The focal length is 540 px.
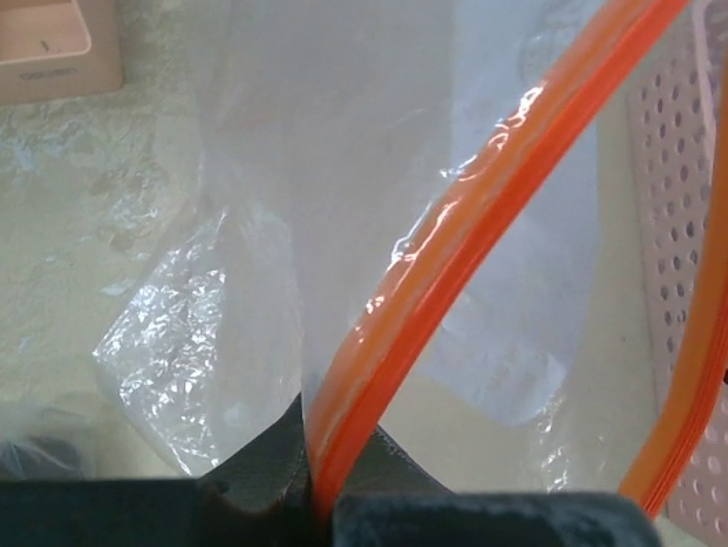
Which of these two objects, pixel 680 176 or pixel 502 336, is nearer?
pixel 680 176

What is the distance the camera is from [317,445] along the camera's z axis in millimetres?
88

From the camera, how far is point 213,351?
1.001 ft

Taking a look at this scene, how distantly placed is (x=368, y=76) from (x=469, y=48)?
67mm

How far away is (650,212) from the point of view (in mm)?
312

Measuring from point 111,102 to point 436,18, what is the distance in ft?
0.690

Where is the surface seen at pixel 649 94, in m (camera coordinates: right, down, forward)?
(0.164, -0.103, 0.309)

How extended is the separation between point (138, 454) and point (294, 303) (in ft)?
0.412

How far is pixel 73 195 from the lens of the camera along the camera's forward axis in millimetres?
323

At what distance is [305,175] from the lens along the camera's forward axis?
1.077ft

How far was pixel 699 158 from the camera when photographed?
0.849 feet

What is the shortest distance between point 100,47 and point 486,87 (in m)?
0.229

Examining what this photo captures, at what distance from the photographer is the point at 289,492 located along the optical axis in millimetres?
68

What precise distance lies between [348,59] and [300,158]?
2.77 inches

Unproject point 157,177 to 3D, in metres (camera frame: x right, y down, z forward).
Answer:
(-0.126, -0.058, 0.326)

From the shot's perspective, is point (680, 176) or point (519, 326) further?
point (519, 326)

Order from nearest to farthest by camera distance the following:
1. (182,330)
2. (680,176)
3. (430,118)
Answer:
1. (680,176)
2. (182,330)
3. (430,118)

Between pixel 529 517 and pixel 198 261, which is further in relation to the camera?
pixel 198 261

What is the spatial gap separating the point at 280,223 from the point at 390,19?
14.8cm

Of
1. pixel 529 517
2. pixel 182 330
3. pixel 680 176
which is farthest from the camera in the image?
pixel 182 330

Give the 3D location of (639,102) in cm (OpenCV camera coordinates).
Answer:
(16.5, -10.2, 32.2)

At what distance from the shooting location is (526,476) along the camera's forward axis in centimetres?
30.8

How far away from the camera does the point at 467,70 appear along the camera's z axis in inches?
13.42
